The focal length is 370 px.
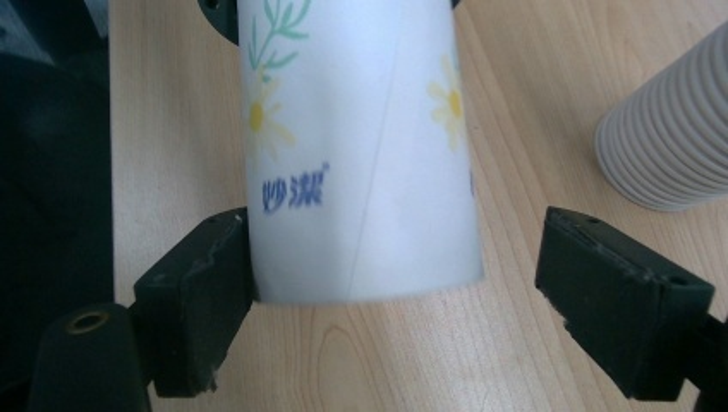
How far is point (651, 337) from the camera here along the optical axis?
0.212ft

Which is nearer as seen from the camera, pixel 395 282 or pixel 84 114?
pixel 395 282

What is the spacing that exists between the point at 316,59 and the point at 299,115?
13 millimetres

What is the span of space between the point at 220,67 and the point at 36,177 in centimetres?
13.9

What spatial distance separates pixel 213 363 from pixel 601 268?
0.259 ft

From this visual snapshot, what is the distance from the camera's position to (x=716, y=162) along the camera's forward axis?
167 mm

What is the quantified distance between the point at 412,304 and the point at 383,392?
43 mm

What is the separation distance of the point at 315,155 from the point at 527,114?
0.19 metres

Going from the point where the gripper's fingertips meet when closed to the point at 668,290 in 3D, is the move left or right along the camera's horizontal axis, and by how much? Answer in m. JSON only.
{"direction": "right", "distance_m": 0.042}

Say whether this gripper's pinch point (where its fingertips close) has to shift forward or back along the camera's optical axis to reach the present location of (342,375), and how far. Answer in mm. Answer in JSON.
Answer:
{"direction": "forward", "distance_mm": 63}

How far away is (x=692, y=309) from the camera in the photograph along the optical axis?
6.3 centimetres

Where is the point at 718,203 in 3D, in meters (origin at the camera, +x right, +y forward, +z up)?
(0.212, 0.221, 0.001)

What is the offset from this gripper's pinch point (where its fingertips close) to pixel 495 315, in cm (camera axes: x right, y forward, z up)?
(5.8, 7.7, -4.9)

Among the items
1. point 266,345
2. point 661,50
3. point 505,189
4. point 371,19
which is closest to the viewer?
point 371,19

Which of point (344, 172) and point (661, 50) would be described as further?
point (661, 50)

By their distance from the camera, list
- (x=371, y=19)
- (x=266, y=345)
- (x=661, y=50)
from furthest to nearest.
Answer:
1. (x=661, y=50)
2. (x=266, y=345)
3. (x=371, y=19)

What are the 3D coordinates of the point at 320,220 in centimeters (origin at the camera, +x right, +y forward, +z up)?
(-1.0, 8.7, -0.4)

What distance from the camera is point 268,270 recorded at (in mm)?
80

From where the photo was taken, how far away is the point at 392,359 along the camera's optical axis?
17.9 cm

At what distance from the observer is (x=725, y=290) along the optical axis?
0.20 meters

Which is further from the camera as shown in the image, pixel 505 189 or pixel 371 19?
pixel 505 189

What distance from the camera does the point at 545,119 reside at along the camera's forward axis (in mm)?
230

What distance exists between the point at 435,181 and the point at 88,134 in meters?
0.27

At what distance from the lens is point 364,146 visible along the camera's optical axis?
8.5 cm

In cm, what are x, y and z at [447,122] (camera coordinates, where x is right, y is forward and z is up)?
(2.1, 9.2, 2.0)

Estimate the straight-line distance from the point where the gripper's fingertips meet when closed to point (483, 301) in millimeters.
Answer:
104

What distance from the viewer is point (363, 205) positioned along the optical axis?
3.35 inches
